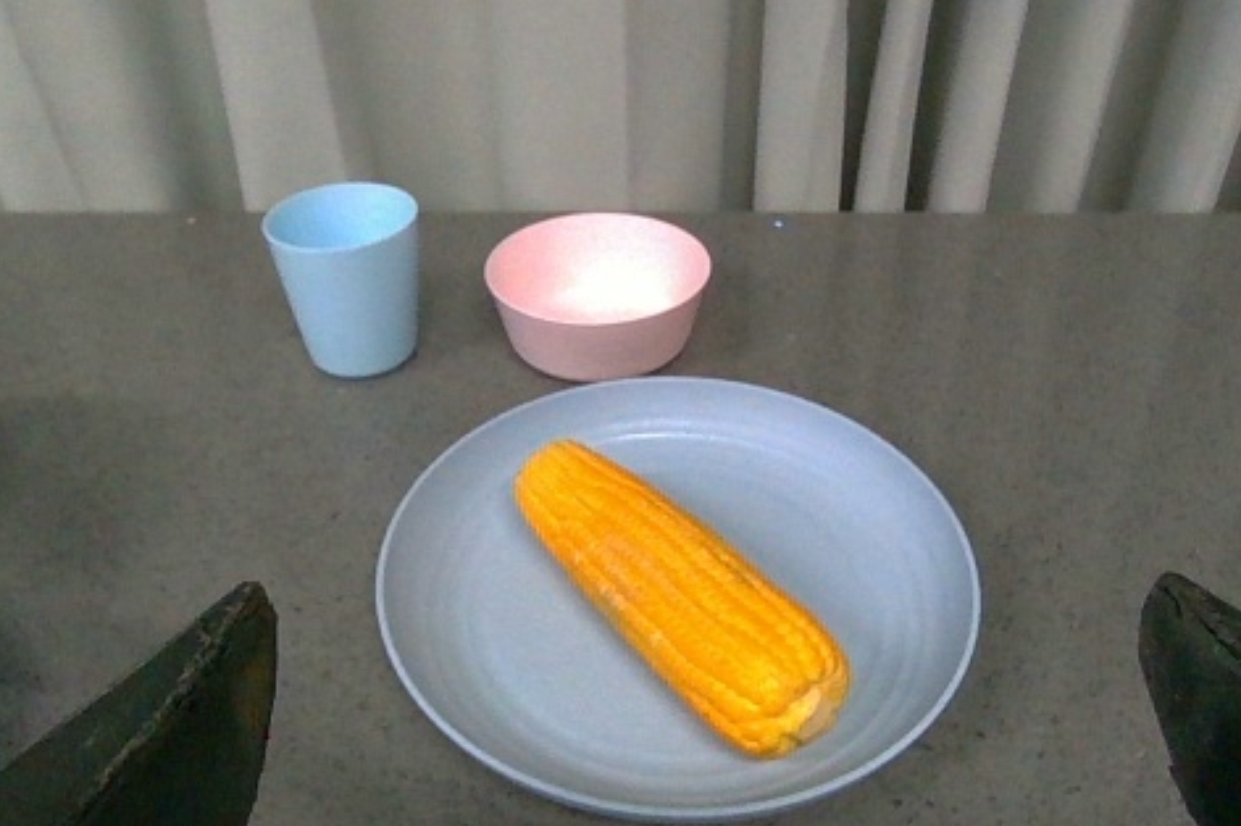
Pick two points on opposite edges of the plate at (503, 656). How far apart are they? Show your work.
Physical size ≈ 21.6 cm
Edge pixels: (376, 585), (978, 614)
Size in pixels = sqrt((978 - 376)^2 + (614 - 585)^2) = 603 px
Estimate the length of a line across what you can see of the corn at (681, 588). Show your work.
Physical size ≈ 4.8 cm
Edge pixels: (629, 641), (728, 543)
Size in pixels = sqrt((728 - 629)^2 + (641 - 543)^2) = 139 px
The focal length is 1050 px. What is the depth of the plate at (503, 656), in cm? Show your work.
Depth = focal length * physical size / size in pixels = 1050 * 21.6 / 603 = 37.6 cm
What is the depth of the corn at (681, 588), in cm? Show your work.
Depth = focal length * physical size / size in pixels = 1050 * 4.8 / 139 = 36.3 cm
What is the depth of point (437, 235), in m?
0.683
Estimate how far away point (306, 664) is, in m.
0.388
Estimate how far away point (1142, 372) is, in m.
0.545
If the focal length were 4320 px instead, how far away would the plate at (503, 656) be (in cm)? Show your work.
Depth = focal length * physical size / size in pixels = 4320 * 21.6 / 603 = 154.7 cm
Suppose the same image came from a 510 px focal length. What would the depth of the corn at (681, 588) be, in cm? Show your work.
Depth = focal length * physical size / size in pixels = 510 * 4.8 / 139 = 17.6 cm
